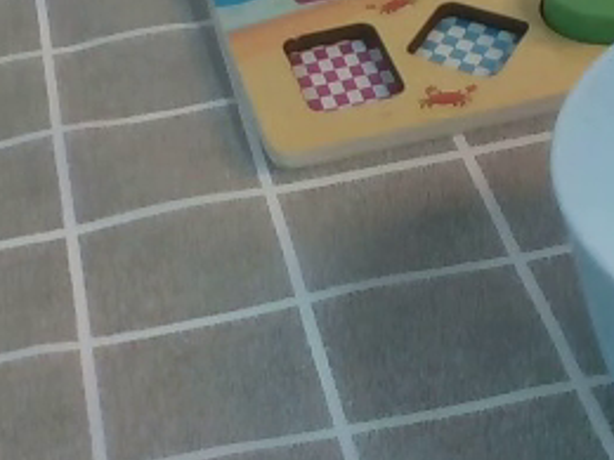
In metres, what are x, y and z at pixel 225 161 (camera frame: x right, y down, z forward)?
(-0.020, -0.017, 0.355)

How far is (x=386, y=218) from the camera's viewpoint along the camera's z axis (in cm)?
33.3

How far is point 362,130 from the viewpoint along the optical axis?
13.85 inches

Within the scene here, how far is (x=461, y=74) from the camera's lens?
36.6 centimetres

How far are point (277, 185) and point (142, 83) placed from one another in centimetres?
6.0

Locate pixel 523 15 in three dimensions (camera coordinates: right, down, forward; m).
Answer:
(0.056, -0.056, 0.382)

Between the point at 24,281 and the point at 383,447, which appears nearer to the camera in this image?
the point at 383,447

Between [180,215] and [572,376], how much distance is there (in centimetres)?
10.2

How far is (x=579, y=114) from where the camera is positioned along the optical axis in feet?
0.92

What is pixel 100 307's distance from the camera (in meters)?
0.32

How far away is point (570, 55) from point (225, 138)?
8.9 cm

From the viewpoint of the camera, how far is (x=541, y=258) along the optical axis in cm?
31.9

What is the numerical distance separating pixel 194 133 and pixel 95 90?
1.43 inches

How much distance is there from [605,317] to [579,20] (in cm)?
12.8

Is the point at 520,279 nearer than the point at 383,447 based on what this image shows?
No

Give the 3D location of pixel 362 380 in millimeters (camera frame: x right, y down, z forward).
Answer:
(11, 31, 295)

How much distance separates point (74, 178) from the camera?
355 millimetres

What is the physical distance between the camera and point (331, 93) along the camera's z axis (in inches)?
14.35

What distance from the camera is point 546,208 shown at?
33.2 centimetres

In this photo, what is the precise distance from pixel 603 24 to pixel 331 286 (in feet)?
0.35
